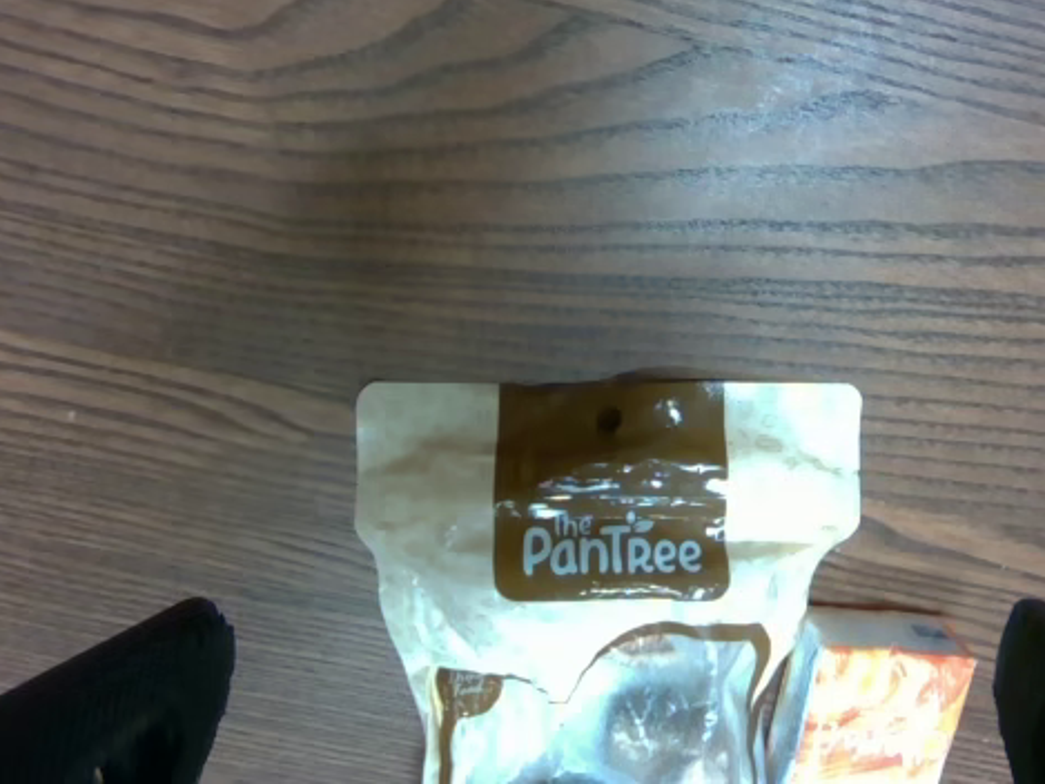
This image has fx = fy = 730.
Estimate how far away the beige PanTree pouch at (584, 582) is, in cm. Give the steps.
Real span: about 13.4 cm
Edge pixels: (379, 582), (809, 582)
Span in pixels = 809 - 379 = 430 px
Depth = focal length * real span / span in pixels = 730 * 13.4 / 430 = 22.7 cm
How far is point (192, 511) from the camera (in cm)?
23.5
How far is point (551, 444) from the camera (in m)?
0.215
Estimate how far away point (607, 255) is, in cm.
21.1
